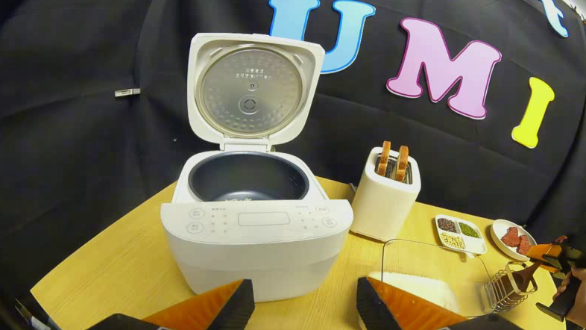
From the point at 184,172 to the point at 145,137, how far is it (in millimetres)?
595

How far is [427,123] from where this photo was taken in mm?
643

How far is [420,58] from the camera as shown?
22.45 inches

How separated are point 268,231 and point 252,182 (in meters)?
0.263

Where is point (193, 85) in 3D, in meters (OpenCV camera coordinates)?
(-0.178, -0.162, 0.378)

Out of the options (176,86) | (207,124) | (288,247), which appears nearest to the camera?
(288,247)

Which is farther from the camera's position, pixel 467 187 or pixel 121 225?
pixel 467 187

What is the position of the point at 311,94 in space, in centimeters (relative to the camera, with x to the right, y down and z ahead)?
(3.4, -15.5, 44.2)

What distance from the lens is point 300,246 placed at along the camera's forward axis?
23.1 cm

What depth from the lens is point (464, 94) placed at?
567 mm

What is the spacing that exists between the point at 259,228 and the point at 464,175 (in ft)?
2.471

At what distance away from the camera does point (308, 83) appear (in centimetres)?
43.0

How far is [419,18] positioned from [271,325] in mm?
907

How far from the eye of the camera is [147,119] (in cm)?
77.9

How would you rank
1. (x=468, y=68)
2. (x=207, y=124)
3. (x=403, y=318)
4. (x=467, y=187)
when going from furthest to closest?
(x=467, y=187)
(x=468, y=68)
(x=207, y=124)
(x=403, y=318)

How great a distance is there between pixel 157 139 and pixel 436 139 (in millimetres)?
993

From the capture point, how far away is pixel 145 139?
805 millimetres

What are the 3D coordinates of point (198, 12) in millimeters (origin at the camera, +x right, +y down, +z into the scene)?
(-333, -606, 620)

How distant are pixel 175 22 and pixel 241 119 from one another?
630mm

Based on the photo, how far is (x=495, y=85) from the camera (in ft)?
1.673

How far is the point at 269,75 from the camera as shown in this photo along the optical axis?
40.8 cm

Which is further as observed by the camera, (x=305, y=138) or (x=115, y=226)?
(x=305, y=138)

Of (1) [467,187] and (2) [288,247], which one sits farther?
(1) [467,187]
